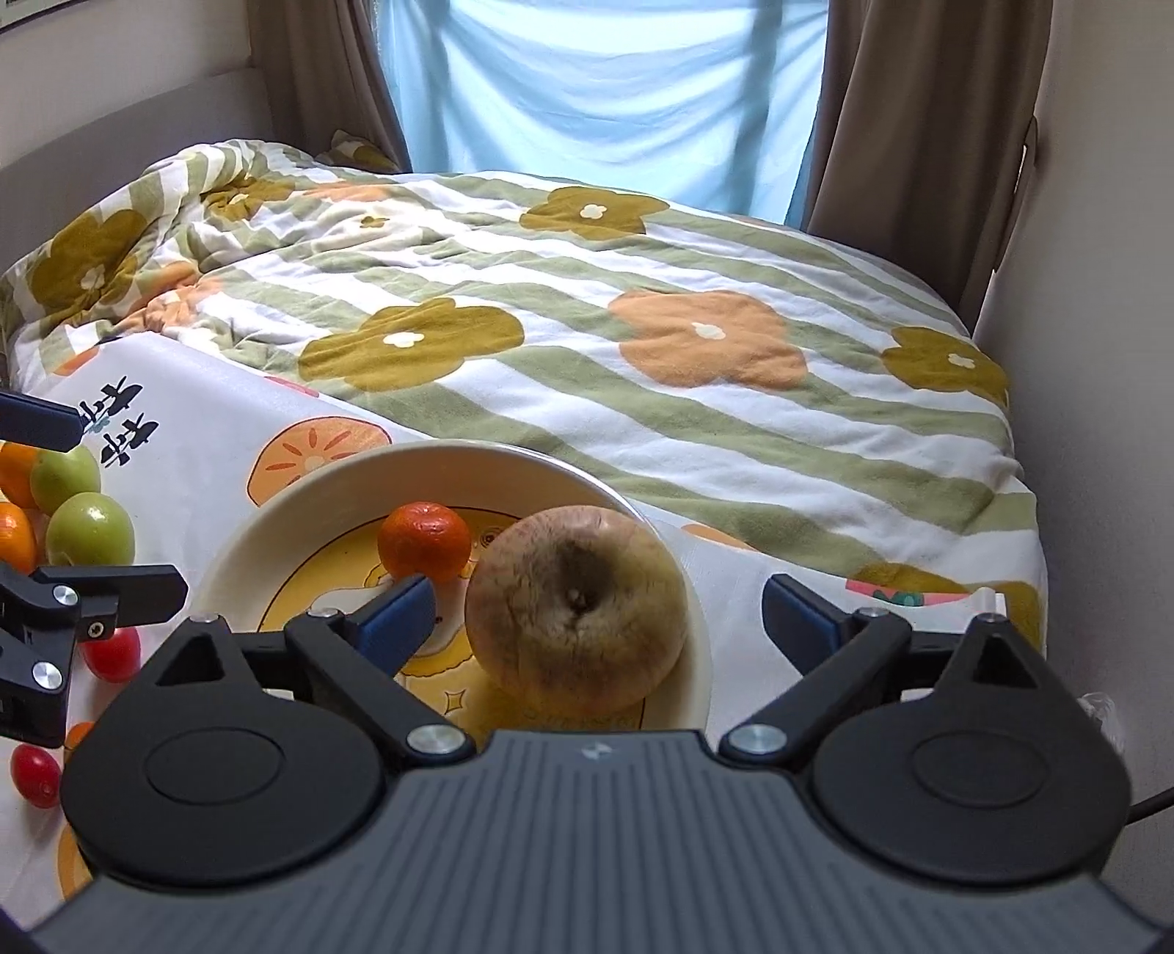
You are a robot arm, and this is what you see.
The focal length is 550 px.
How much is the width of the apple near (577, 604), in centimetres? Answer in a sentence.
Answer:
Edge to edge, the apple near (577, 604) spans 6.8 centimetres.
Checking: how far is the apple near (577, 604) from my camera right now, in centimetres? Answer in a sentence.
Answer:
The z-distance from the camera to the apple near (577, 604) is 15.6 centimetres.
